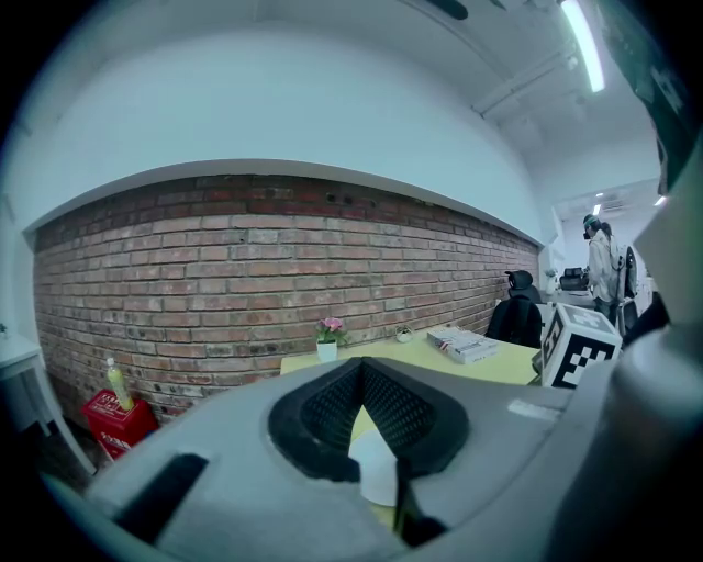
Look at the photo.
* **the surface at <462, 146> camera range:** 0.793 meters
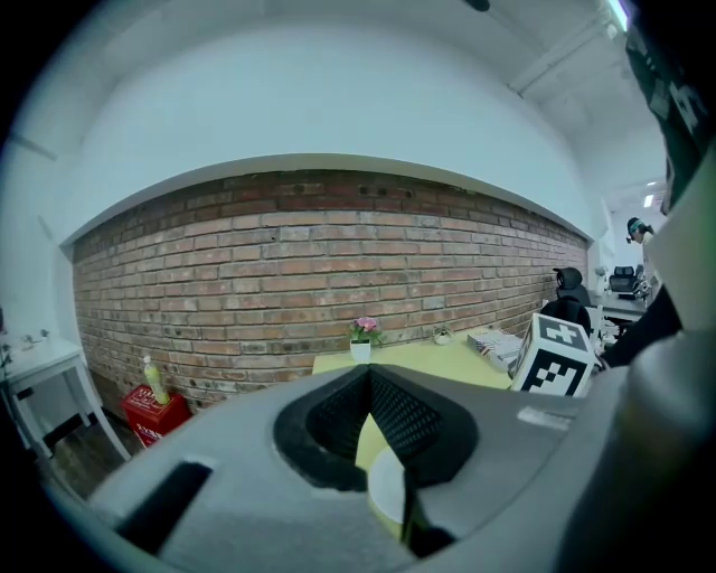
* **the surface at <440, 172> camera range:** 0.542 meters
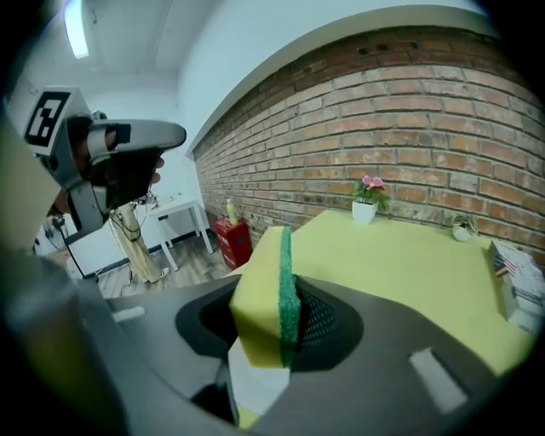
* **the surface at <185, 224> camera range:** 1.940 meters
